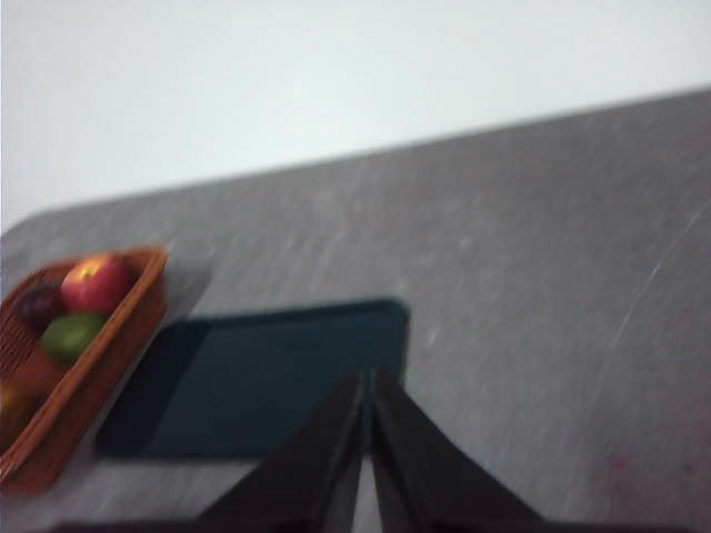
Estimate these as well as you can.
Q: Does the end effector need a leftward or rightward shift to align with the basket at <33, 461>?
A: left
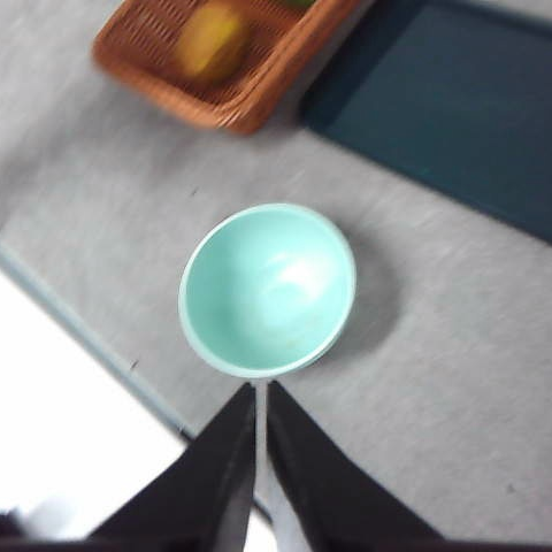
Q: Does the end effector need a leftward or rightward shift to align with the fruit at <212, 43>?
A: left
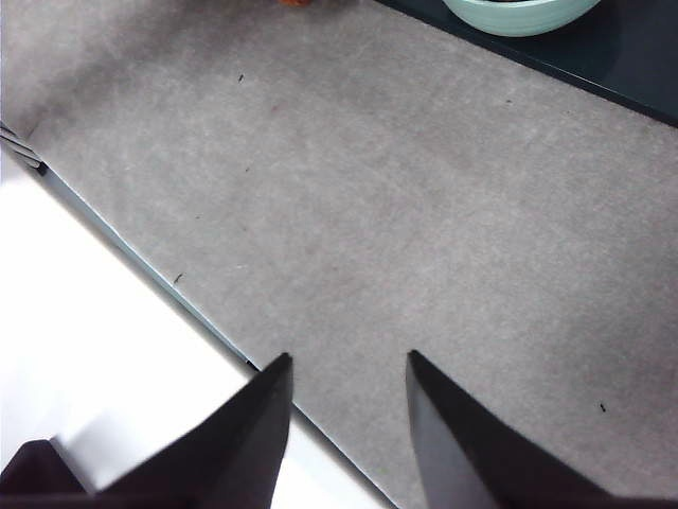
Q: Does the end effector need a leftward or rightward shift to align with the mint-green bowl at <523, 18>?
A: right
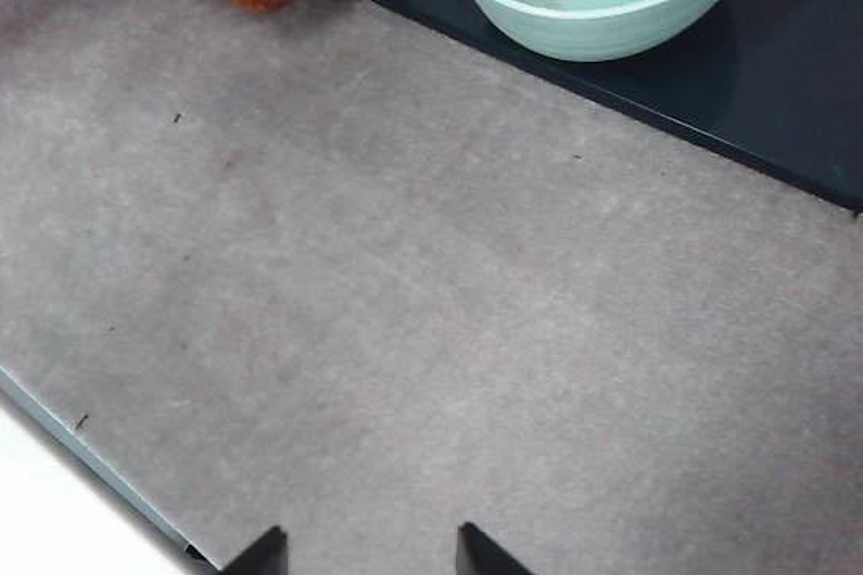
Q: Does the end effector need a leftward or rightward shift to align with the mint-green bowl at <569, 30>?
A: right
